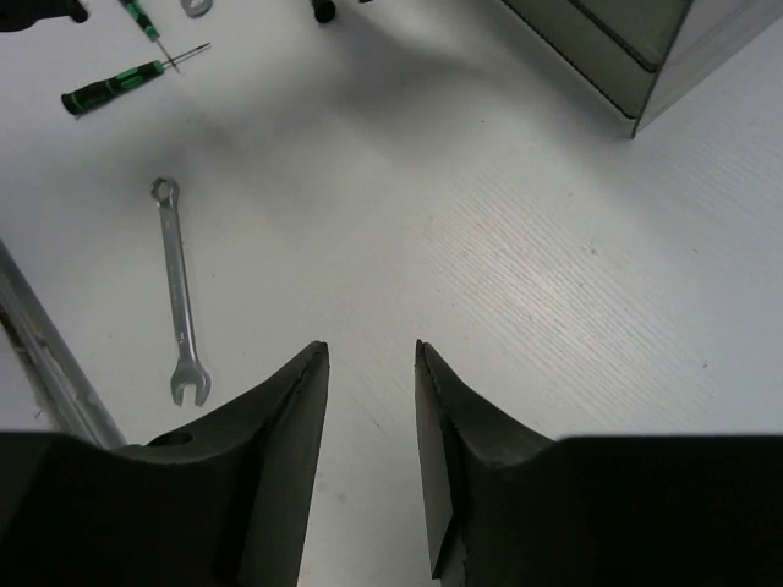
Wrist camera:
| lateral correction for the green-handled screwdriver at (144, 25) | Left 0.221 m |
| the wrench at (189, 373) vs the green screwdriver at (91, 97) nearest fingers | The wrench |
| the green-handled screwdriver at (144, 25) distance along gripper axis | 0.384 m |
